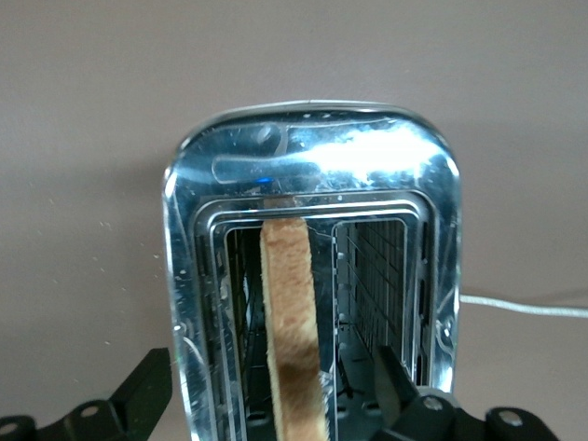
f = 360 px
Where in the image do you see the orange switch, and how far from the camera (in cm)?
I can't tell, because I don't see any orange switch.
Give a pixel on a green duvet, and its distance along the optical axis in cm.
There isn't a green duvet in this view.
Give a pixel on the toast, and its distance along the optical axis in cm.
[293, 307], 15.8 cm
